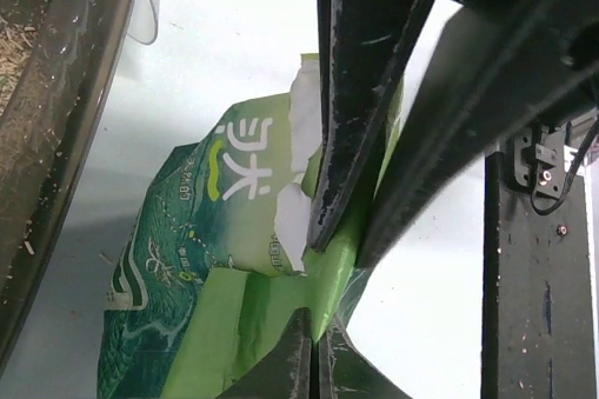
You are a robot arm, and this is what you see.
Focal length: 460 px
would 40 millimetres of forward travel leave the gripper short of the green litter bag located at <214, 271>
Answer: No
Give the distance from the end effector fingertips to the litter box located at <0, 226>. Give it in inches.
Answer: Distance is 5.5 inches.
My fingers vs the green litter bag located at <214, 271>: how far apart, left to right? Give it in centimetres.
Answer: Maybe 3.6 centimetres to the left.
